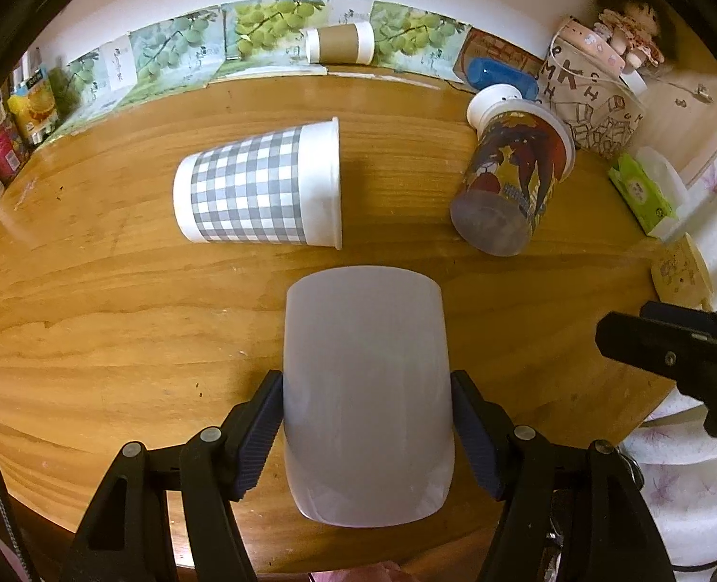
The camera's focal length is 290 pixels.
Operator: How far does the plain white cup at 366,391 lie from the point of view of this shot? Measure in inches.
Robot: I'd estimate 3.2 inches.
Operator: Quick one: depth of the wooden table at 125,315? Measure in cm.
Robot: I'd say 13.1 centimeters.
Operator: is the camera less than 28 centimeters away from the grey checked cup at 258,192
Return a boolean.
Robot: true
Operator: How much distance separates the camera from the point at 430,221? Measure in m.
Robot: I'd say 0.195 meters.
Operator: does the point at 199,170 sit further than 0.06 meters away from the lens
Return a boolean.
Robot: true
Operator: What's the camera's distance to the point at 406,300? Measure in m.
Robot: 0.087 meters from the camera.
